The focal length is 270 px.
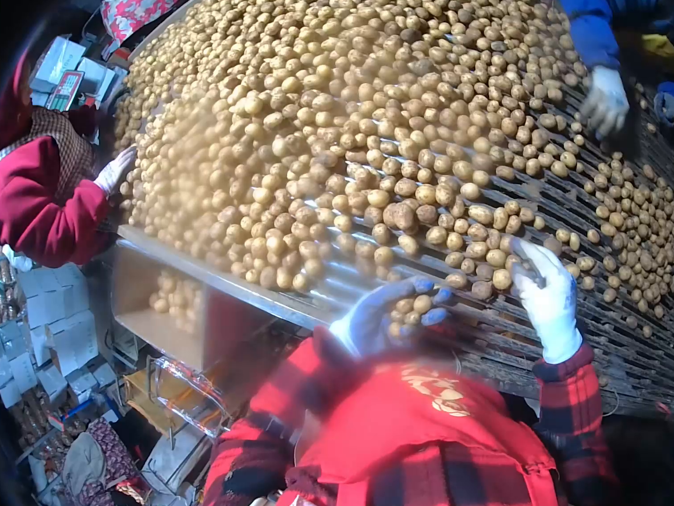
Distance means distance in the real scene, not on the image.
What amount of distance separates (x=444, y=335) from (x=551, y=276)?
253 mm

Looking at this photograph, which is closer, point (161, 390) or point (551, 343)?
point (551, 343)

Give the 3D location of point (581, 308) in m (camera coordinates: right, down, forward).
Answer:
(0.494, 0.100, 0.383)

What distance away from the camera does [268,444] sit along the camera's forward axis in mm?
256

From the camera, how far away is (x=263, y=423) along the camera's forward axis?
1.001ft

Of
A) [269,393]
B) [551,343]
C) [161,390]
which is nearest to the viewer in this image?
[551,343]

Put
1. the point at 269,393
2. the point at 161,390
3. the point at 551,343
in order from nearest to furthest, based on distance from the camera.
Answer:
the point at 551,343, the point at 269,393, the point at 161,390

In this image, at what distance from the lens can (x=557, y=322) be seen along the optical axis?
23.8cm

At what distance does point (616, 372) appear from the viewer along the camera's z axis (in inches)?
13.14

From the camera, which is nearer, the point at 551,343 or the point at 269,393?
the point at 551,343

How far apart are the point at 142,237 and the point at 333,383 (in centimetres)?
61.4

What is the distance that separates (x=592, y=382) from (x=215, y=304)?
3.241 feet

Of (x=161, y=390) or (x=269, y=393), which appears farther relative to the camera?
(x=161, y=390)

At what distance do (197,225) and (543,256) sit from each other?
0.607 meters

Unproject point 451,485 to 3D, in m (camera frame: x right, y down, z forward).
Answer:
(0.076, 0.164, 0.129)

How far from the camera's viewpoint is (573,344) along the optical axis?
224mm

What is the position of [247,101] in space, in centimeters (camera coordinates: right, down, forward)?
(-17.0, -27.8, 42.8)

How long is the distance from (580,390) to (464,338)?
10.44 inches

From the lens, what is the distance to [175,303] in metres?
0.742

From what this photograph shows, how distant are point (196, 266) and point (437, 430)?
0.534 metres

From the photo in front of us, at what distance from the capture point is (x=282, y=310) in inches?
18.29

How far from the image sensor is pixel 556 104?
36.3 centimetres

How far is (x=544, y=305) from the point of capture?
0.254m
